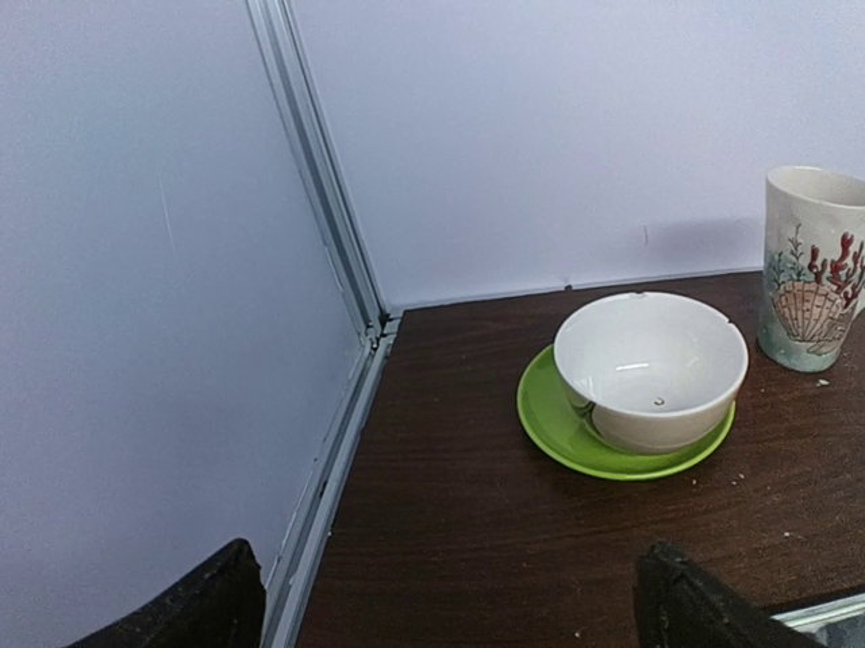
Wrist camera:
Moving straight along its axis, the tool tip reaches the level of the shell mug after 6.5 in.
To grasp the shell mug, the jaws have to slide right.
The depth at the green saucer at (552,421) is 11.4 in.
